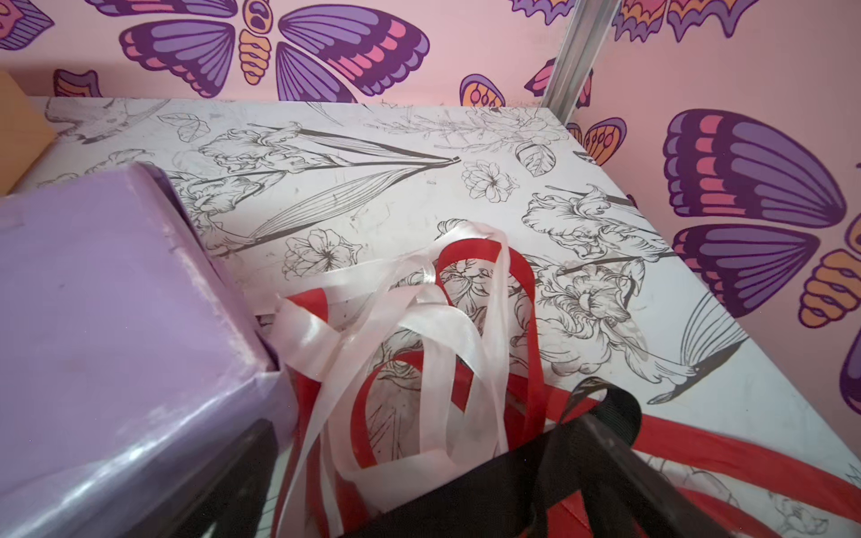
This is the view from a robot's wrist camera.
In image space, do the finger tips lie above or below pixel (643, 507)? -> above
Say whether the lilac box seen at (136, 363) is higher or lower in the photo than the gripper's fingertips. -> higher
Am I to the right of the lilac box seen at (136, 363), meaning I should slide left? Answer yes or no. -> yes
